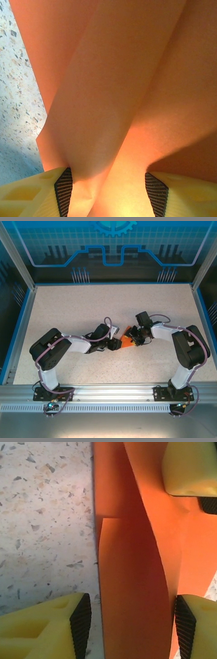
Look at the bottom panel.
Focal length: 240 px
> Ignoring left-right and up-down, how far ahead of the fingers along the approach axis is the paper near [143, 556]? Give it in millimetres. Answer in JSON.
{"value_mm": 24}
